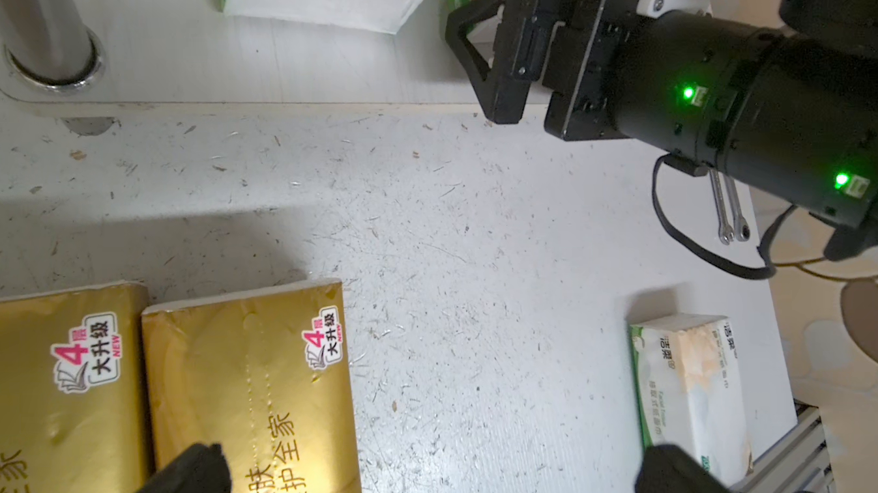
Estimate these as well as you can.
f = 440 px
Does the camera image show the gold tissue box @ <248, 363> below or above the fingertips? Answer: above
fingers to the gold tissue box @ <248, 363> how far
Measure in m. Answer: 0.119
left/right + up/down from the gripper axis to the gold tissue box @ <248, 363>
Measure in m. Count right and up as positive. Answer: (-0.079, -0.045)
